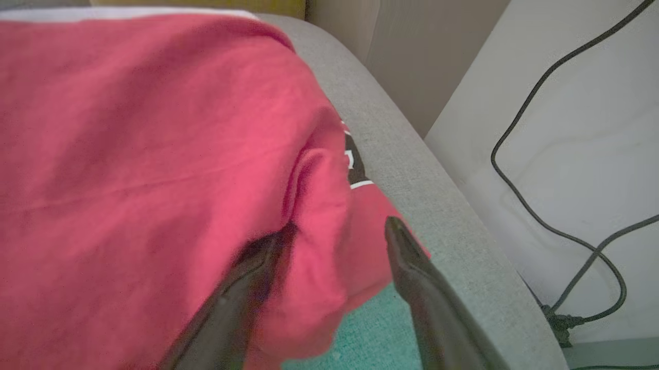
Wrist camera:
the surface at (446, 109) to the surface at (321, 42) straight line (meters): 0.314
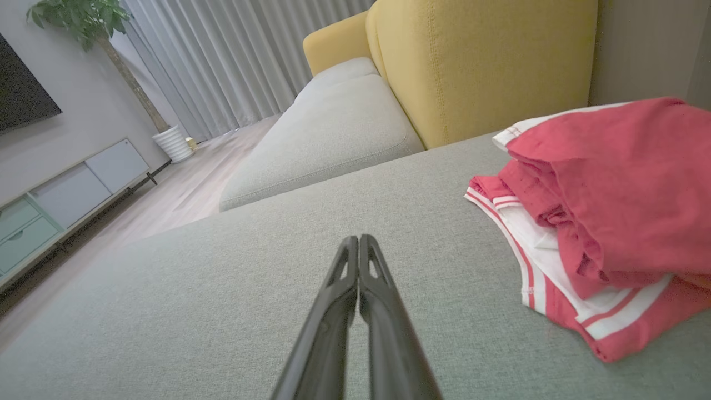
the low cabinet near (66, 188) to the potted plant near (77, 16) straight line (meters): 1.812
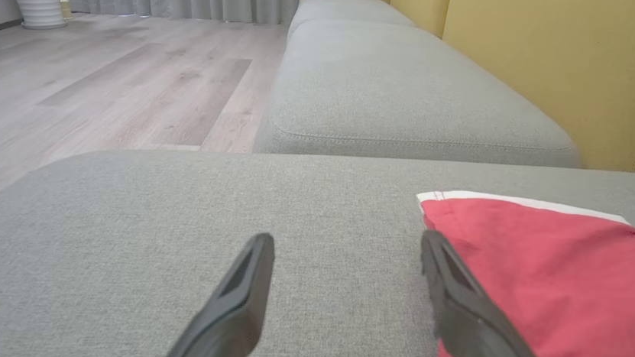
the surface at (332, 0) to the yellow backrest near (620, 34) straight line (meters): 1.832
